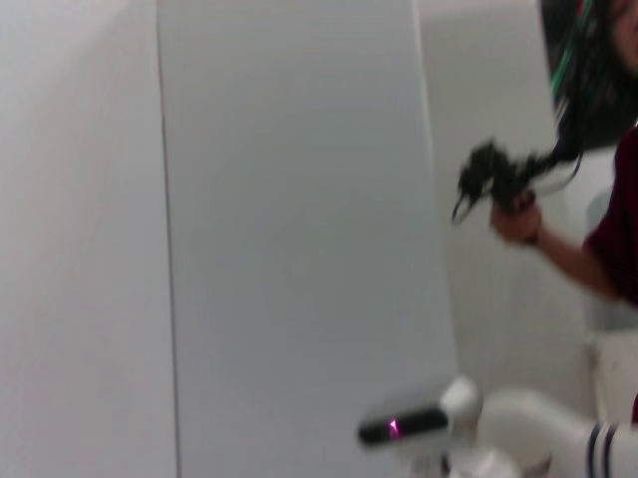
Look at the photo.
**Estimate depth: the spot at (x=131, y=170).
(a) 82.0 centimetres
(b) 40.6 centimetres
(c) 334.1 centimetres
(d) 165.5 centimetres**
a

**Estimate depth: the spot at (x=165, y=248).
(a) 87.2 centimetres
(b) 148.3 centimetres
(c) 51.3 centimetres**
a

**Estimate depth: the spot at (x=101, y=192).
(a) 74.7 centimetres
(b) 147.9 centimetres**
a

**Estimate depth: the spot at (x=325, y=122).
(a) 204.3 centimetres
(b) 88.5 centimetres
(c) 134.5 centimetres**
b

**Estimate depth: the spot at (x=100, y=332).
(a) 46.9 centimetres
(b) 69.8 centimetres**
b

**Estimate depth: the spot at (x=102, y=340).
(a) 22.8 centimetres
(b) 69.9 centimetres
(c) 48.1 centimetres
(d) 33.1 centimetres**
b

